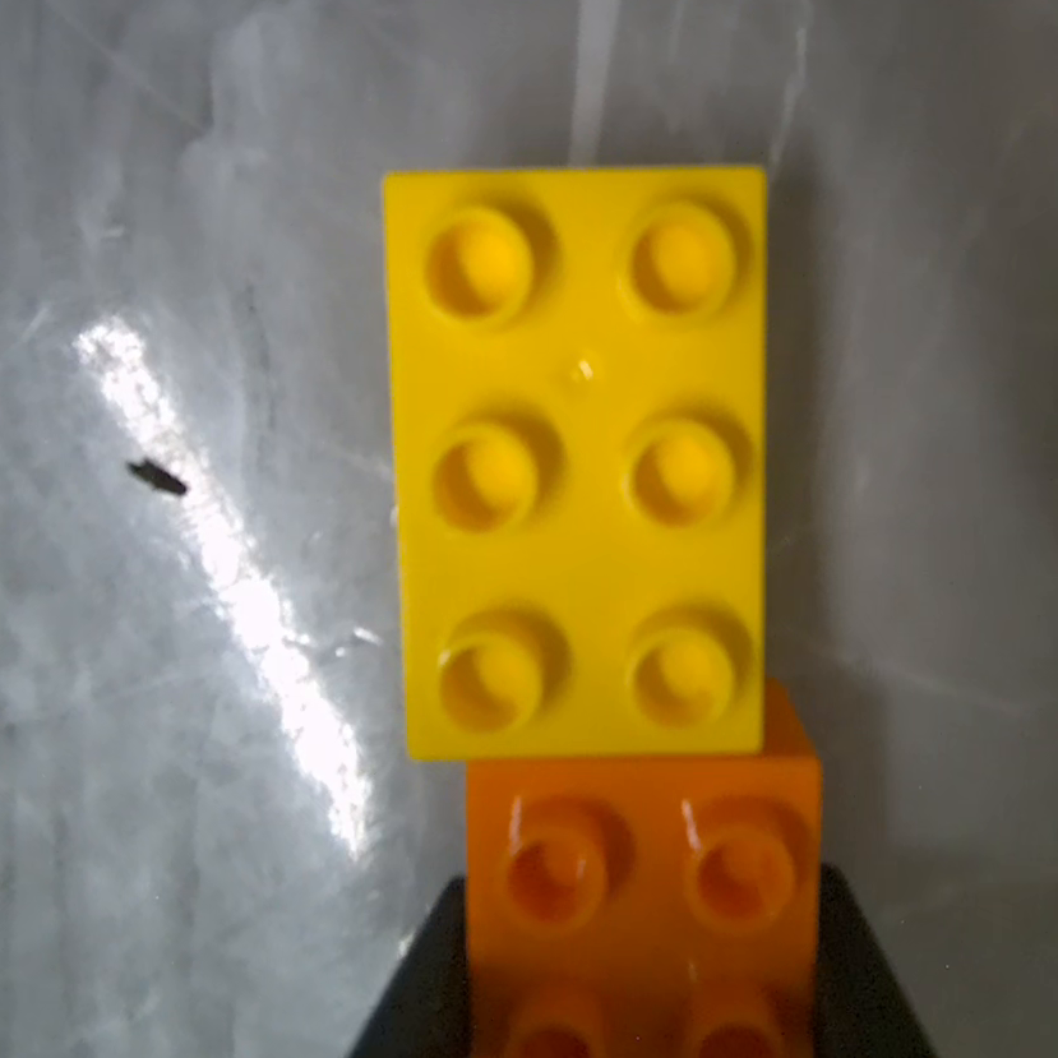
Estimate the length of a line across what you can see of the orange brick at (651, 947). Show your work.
Physical size ≈ 3.1 cm
Edge pixels: (467, 947), (816, 947)
Size in pixels = 816 − 467 = 349 px
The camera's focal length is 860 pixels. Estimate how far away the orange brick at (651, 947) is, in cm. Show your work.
Depth = focal length × physical size ÷ size in pixels = 860 × 3.1 ÷ 349 = 7.6 cm
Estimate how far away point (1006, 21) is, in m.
0.088
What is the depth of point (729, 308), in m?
0.072
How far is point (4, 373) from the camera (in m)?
0.092
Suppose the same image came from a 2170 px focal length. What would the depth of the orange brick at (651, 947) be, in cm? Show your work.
Depth = focal length × physical size ÷ size in pixels = 2170 × 3.1 ÷ 349 = 19.3 cm
